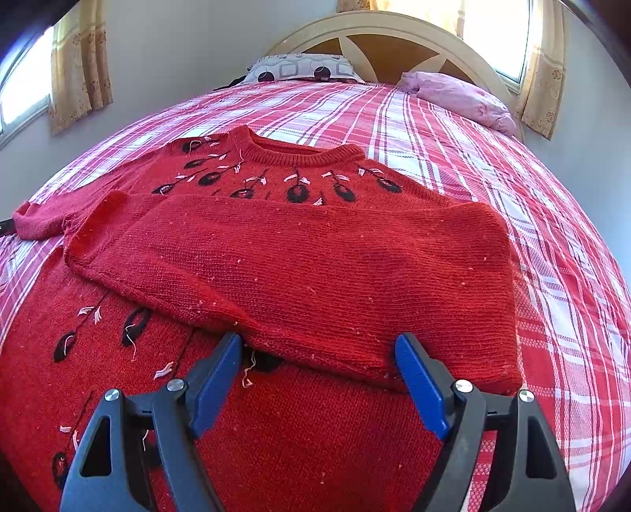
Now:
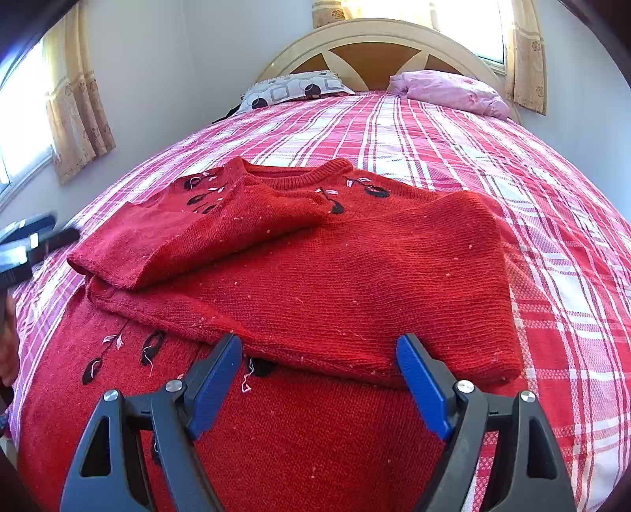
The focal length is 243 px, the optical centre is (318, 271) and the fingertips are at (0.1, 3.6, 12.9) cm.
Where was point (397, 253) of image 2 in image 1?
[414, 253]
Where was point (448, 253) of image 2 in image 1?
[463, 261]
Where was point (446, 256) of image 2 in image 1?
[461, 265]
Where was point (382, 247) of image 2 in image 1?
[399, 245]
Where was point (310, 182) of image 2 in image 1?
[320, 164]
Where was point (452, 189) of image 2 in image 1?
[461, 197]
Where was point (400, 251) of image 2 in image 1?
[417, 252]
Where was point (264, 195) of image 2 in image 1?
[272, 169]
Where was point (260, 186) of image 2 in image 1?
[266, 159]
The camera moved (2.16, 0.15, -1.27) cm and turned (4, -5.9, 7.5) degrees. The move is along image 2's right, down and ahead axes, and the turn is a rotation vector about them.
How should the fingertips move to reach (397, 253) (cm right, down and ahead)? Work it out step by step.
In image 1: (414, 253)
Lens distortion: small
Without the rotation = (414, 253) rotated by (-4, 5.9, -7.5) degrees = (441, 255)
Parallax in x = 441 − 397 = 44 px
Pixels from centre = 441 − 318 = 123 px
Depth = (focal length × move right − pixels from centre × move ahead) / parallax = (243 × 2.16 − 123 × (-1.27)) / 44 = (524.88 − (-156.21)) / 44 = 681.09 / 44 = 15.5 cm
Right of the camera ≈ 5.2 cm
Down from the camera ≈ -1.2 cm
Offset = (right, down, depth) − fingertips = (5.2, -1.2, 15.5) − (0.1, 3.6, 12.9) = (5.1, -4.8, 2.6) cm
If I closed now, would that point be between the fingertips? no
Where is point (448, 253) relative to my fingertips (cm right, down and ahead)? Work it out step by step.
In image 1: (463, 261)
Lens distortion: too large to triangulate
Estimated depth ≈ 13.7 cm
Right of the camera ≈ 8.2 cm
Down from the camera ≈ -1.1 cm
Offset = (right, down, depth) − fingertips = (8.2, -1.1, 13.7) − (0.1, 3.6, 12.9) = (8.1, -4.7, 0.8) cm
If I closed now, would that point be between the fingertips? no
